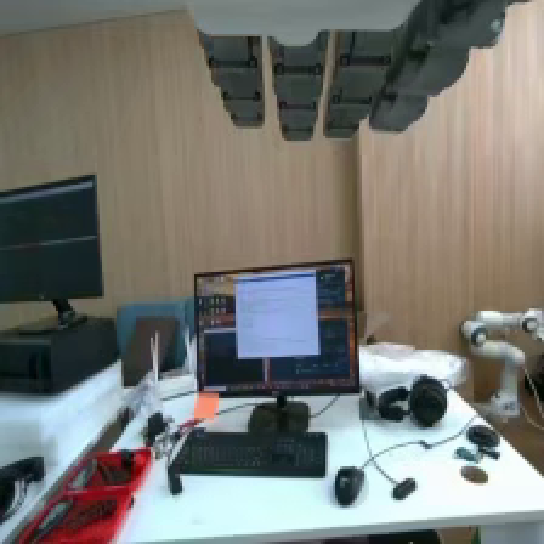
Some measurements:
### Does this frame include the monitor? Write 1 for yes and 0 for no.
1

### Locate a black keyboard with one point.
(251, 452)

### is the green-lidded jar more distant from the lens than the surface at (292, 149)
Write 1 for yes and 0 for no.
I don't see any green-lidded jar in this image.

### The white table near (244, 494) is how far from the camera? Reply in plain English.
0.83 m from the camera.

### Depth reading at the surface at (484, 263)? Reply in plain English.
2.48 m or so.

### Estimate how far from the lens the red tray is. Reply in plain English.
0.83 m, roughly.

